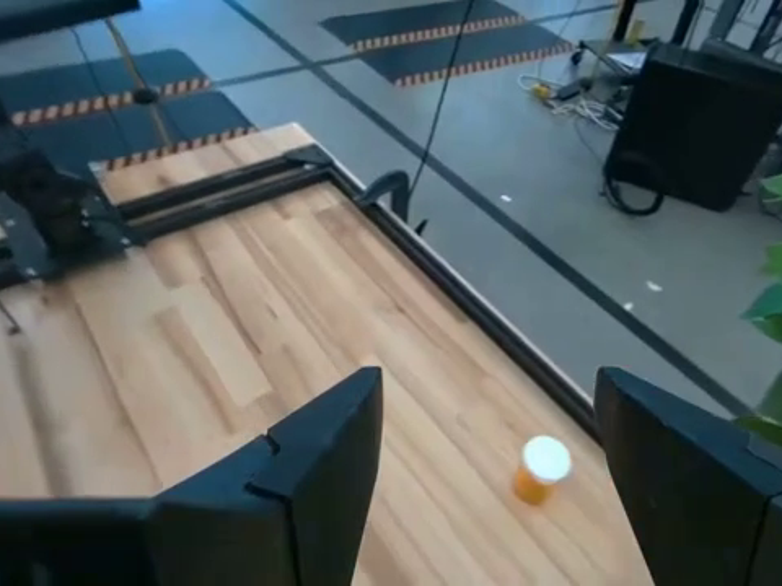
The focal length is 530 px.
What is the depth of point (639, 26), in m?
3.677
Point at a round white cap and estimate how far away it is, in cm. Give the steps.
Location: (544, 453)
Edges: (523, 459), (571, 459)
Apparent size = 571 - 523 = 48 px
Physical size: about 4.5 cm
Depth = focal length * physical size / apparent size = 530 * 4.5 / 48 = 49.7 cm
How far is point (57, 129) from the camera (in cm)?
223.7
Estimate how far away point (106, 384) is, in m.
0.563
